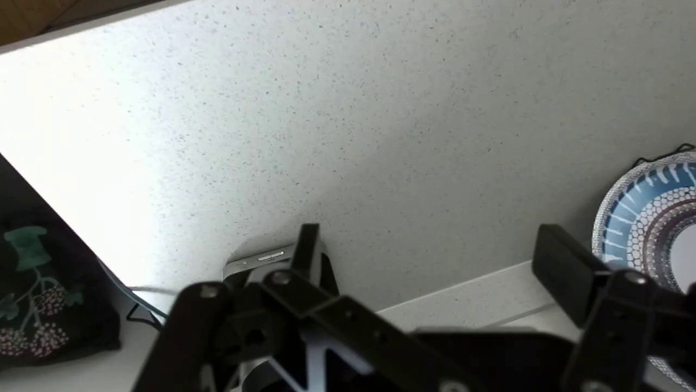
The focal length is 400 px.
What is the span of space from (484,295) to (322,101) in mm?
549

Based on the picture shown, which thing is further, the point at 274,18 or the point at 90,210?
the point at 90,210

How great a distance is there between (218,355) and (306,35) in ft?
1.372

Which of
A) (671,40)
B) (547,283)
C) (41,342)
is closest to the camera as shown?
(547,283)

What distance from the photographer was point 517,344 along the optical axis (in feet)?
0.299

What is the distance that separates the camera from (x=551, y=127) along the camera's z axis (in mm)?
624

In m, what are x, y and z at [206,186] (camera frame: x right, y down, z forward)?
(-0.194, -0.012, 0.549)

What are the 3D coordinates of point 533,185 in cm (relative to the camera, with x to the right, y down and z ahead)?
(32.7, -1.9, 70.0)

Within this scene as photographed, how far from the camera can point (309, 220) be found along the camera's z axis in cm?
63.2

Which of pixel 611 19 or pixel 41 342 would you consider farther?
pixel 41 342

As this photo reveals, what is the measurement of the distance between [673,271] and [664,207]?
4.36 inches

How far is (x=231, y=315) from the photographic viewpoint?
0.106 meters

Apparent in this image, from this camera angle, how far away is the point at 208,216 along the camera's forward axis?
58.1cm

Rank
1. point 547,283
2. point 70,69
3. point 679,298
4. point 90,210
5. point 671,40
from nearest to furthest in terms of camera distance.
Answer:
point 679,298 → point 547,283 → point 70,69 → point 90,210 → point 671,40

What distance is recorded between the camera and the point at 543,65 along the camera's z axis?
1.808 feet

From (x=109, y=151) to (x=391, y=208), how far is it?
1.327ft

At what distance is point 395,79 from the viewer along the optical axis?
512mm

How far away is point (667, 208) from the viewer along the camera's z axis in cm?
66.3

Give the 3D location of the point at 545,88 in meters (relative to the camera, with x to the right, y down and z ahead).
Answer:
(0.285, -0.156, 0.575)

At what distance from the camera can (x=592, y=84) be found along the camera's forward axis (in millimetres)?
591

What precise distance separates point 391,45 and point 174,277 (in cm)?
47.7

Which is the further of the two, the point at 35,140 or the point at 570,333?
the point at 570,333

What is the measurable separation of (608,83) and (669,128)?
19.7 cm
